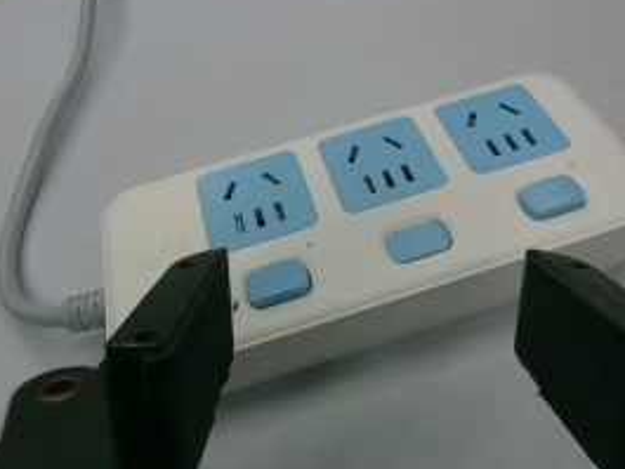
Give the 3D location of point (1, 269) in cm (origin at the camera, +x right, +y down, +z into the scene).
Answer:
(-11.4, 1.3, 19.2)

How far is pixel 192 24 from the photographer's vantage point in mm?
284

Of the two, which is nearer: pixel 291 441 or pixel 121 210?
pixel 291 441

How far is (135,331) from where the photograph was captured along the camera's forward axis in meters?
0.074

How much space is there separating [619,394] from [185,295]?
6.7 cm

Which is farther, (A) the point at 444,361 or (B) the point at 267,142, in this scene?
(B) the point at 267,142

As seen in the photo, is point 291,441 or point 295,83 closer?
point 291,441

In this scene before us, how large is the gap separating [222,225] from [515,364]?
100mm

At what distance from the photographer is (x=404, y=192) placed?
0.159m

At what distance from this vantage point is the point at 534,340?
9.0cm

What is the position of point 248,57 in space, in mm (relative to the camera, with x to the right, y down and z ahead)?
(-31, -88, 260)

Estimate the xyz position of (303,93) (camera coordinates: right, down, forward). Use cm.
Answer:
(-0.4, -6.5, 23.9)

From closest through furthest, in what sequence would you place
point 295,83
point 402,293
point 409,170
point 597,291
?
point 597,291
point 402,293
point 409,170
point 295,83

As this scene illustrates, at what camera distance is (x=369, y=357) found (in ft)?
0.526

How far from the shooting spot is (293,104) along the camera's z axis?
23.5 cm

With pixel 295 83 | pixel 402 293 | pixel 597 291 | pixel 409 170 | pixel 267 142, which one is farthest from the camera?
pixel 295 83

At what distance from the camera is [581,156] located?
0.157m

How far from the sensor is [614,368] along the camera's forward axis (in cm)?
7.1

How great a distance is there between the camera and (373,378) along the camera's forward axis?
156 millimetres

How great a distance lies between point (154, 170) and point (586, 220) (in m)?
0.167

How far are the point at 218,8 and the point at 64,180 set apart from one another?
13.2 cm

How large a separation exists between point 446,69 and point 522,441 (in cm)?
16.5
